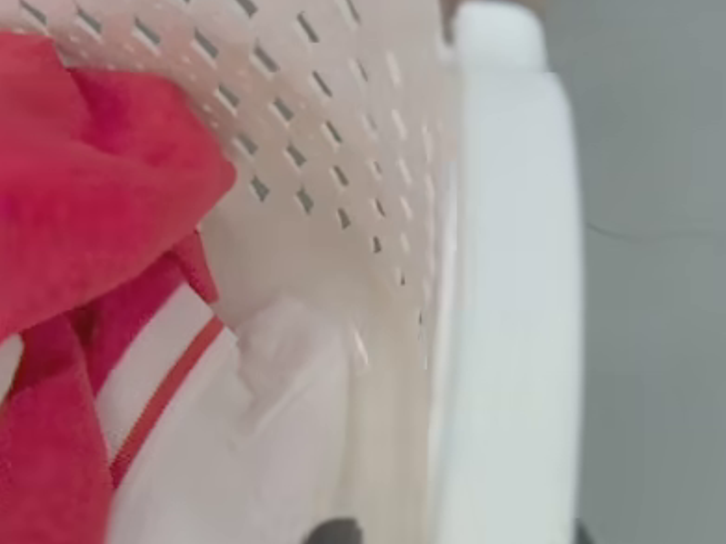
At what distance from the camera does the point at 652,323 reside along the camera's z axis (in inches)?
8.76

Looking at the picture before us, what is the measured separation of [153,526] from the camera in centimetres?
16.9

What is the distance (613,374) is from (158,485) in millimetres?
113

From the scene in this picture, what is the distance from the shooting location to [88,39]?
6.92 inches

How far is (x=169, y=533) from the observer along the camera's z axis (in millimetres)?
169

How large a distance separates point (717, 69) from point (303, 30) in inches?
5.16

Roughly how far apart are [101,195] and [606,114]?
13.2 cm

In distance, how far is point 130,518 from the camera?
16.9 cm

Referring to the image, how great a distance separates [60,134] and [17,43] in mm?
22

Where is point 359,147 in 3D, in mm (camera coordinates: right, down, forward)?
(0, -20, 158)

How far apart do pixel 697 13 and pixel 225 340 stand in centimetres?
15.0

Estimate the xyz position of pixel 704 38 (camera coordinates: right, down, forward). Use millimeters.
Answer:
(88, -59, 236)

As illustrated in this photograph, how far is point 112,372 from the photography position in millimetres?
174

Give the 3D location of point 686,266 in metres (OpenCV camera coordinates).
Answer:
(0.081, -0.001, 0.225)

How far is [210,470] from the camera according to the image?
173 millimetres

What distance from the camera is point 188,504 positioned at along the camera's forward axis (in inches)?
6.73

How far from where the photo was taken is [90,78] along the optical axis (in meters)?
0.177
